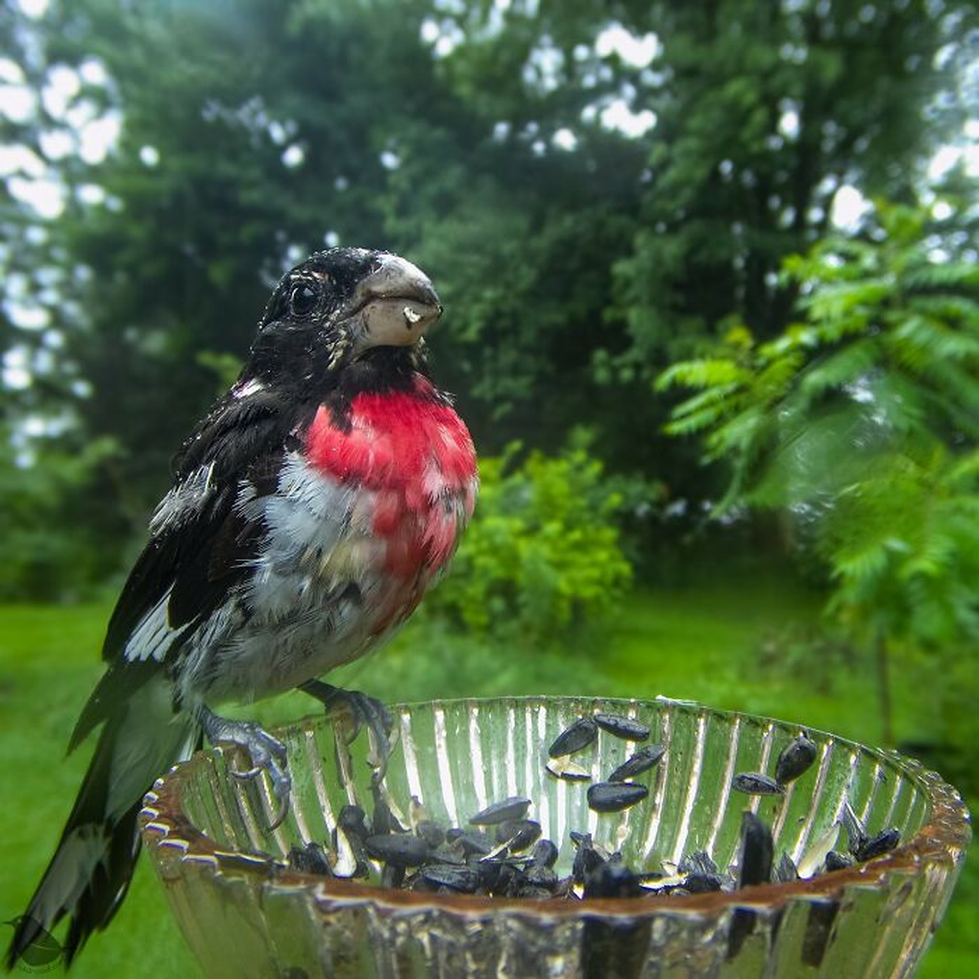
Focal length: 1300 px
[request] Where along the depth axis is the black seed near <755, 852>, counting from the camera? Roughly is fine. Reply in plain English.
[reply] The black seed near <755, 852> has a depth from the camera of 21 centimeters.
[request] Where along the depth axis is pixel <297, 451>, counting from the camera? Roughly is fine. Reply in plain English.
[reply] Pixel <297, 451> has a depth from the camera of 27 centimeters.
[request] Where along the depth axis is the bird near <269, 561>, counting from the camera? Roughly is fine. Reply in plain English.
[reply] The bird near <269, 561> has a depth from the camera of 27 centimeters.
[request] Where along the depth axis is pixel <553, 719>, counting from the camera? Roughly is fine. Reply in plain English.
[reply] Pixel <553, 719> has a depth from the camera of 27 centimeters.
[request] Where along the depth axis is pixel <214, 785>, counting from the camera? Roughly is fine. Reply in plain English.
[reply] Pixel <214, 785> has a depth from the camera of 23 centimeters.
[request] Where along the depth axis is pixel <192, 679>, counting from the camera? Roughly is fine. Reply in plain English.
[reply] Pixel <192, 679> has a depth from the camera of 29 centimeters.
